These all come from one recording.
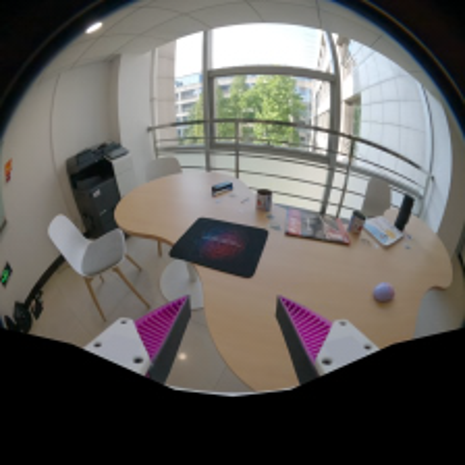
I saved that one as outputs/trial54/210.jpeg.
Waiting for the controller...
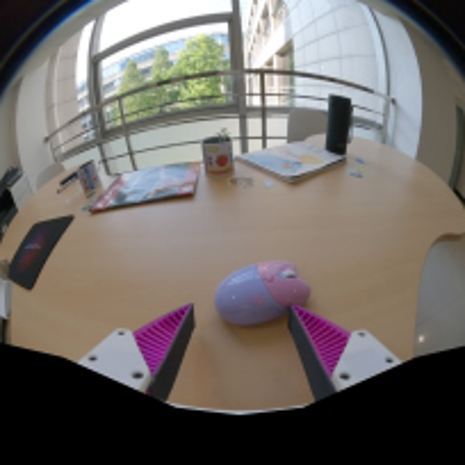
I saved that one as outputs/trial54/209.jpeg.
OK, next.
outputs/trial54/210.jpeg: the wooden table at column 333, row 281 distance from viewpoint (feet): 1.6
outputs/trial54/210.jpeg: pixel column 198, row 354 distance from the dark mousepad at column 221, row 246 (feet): 2.6
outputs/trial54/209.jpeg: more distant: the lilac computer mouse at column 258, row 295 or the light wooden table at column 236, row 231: light wooden table
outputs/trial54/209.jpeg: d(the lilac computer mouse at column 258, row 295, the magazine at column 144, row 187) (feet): 1.3
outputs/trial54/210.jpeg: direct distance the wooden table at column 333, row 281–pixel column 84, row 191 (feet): 6.8
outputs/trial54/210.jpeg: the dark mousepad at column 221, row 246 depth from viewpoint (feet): 2.0
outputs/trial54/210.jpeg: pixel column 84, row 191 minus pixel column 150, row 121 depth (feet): -2.6
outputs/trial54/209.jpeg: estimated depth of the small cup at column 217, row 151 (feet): 1.4
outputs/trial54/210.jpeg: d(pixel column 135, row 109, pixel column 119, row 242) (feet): 6.4
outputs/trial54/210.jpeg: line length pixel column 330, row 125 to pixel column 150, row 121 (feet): 7.8
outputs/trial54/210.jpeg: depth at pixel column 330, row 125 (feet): 4.8
